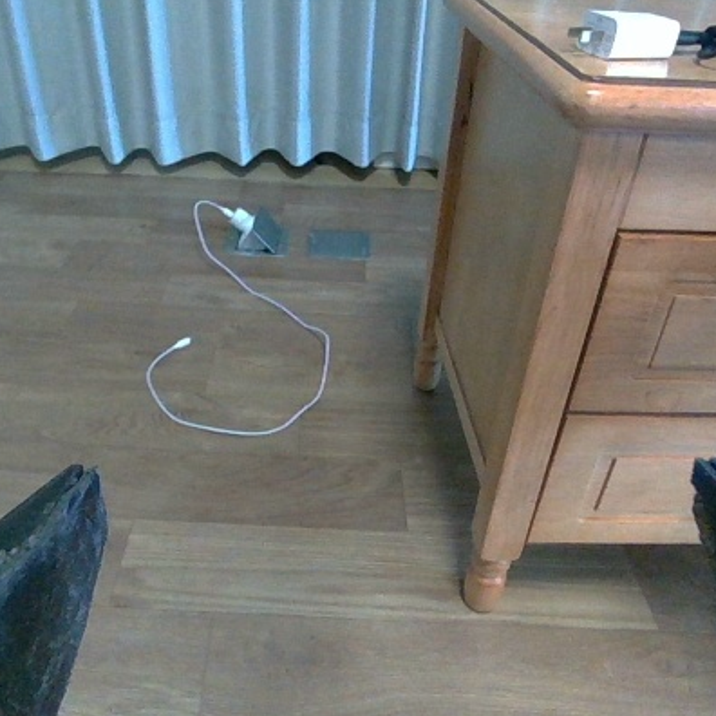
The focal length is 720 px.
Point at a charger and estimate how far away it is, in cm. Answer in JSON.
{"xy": [626, 35], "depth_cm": 43.7}
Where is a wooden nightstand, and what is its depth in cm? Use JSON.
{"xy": [536, 248], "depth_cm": 51.4}
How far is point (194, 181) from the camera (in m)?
1.70
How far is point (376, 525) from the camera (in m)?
0.81
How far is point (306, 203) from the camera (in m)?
1.61
